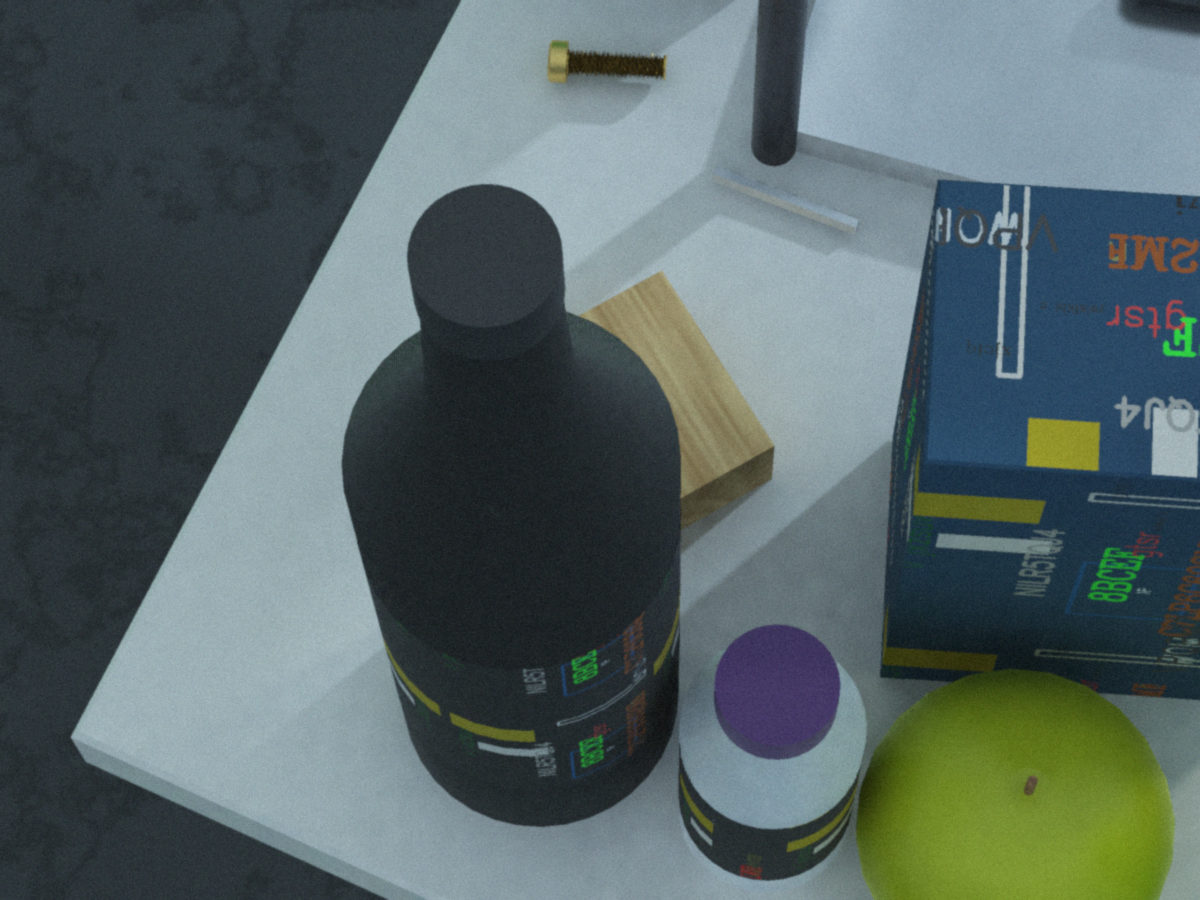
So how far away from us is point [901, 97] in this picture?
Around 0.981 m.
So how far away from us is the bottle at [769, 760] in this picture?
Around 0.820 m.
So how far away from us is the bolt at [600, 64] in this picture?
Around 0.992 m.
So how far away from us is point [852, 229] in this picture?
Around 0.977 m.
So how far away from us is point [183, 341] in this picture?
Around 1.696 m.
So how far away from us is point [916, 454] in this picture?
Around 0.809 m.
